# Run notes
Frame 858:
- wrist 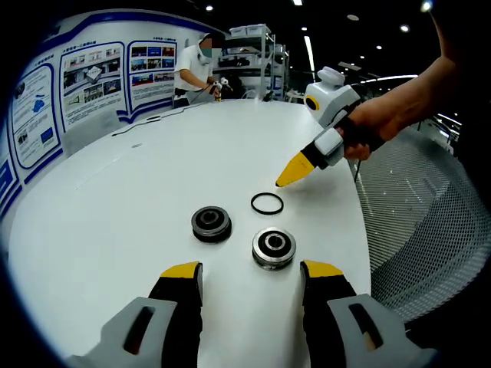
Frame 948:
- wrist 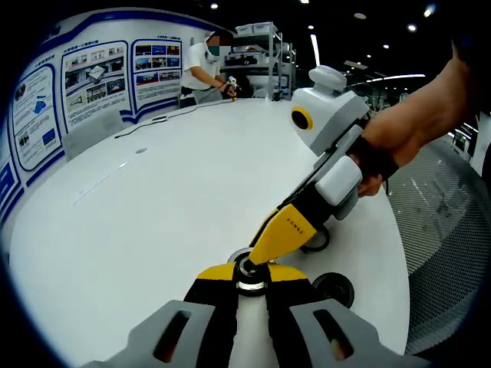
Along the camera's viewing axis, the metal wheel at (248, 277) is 11.6 cm out.
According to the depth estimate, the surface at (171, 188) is 24.3 cm from the camera.
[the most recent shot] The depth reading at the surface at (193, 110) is 92.8 cm.
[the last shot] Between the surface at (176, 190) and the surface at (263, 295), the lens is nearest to the surface at (263, 295).
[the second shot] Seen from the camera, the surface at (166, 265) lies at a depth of 13.6 cm.
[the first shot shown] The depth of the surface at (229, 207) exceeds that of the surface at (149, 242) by 5.6 cm.
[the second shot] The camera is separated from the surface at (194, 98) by 133.8 cm.
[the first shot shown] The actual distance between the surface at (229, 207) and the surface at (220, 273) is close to 9.4 cm.
